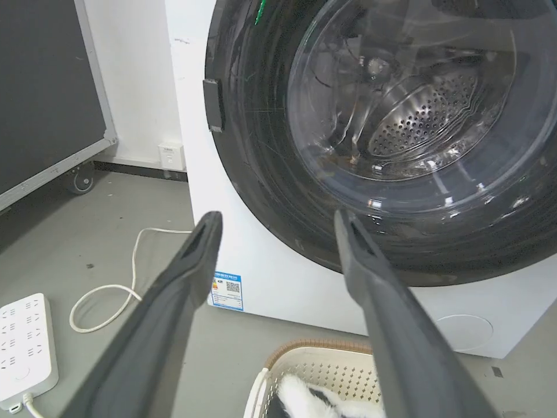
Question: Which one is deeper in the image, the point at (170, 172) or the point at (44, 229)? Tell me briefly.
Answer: The point at (170, 172) is further away.

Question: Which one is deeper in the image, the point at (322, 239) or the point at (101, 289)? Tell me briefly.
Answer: The point at (101, 289) is further away.

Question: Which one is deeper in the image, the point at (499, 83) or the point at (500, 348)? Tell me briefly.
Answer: The point at (500, 348) is further away.

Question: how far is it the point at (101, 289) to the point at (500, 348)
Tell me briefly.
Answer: Roughly 86.5 cm in a straight line.

